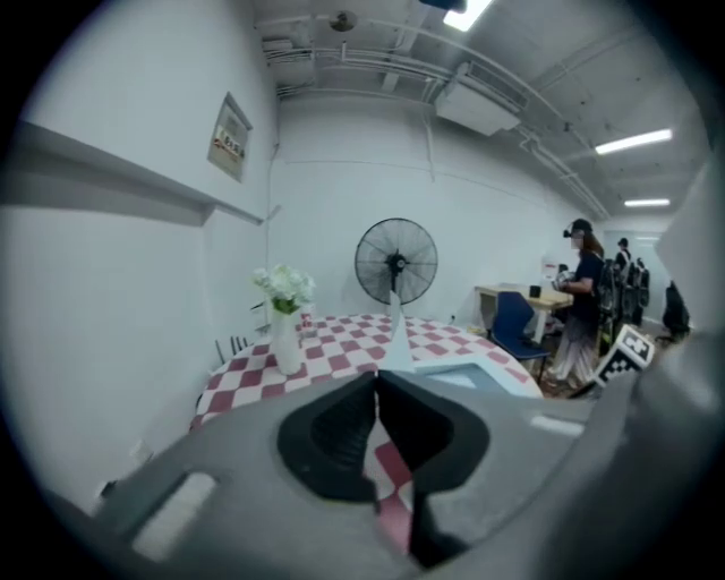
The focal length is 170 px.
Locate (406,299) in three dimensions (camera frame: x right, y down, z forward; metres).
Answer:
(0.326, 0.119, 1.545)

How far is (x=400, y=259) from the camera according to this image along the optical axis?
145.7 cm

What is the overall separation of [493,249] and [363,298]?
1.777m

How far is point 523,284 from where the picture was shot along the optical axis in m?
2.109

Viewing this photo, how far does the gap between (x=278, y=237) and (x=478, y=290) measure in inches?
92.24

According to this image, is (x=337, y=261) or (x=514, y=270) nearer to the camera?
(x=337, y=261)

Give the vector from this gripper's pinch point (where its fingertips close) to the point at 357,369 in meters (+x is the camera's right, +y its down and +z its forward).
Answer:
(-0.047, 0.192, 0.365)

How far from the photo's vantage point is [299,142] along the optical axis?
1.389m

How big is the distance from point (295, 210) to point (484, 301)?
2419 millimetres

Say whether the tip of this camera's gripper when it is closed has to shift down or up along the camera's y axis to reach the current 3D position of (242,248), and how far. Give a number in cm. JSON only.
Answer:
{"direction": "up", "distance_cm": 35.9}

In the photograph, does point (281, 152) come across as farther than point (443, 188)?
No

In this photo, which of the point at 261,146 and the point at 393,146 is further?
the point at 393,146

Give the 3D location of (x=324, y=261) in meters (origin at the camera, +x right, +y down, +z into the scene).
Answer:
(-0.451, -0.252, 1.637)

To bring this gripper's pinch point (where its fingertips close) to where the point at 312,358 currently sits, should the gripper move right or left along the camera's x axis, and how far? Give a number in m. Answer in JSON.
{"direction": "left", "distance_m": 0.200}

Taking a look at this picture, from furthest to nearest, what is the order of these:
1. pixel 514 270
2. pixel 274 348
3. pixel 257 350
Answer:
pixel 514 270 → pixel 257 350 → pixel 274 348

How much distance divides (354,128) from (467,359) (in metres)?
2.206

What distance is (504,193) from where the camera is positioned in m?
1.828

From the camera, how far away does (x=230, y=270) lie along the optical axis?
3.375ft

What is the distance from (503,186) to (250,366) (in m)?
3.076

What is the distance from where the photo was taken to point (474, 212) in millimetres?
1798

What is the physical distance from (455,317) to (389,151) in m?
2.065

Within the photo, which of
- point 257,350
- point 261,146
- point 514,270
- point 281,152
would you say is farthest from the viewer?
point 514,270

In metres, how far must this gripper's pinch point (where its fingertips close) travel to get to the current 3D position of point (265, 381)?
0.456

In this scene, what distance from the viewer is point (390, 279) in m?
1.533

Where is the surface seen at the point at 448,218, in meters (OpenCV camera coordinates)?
(0.872, -0.775, 1.760)

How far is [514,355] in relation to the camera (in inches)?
37.76

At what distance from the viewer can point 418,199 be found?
1.682m
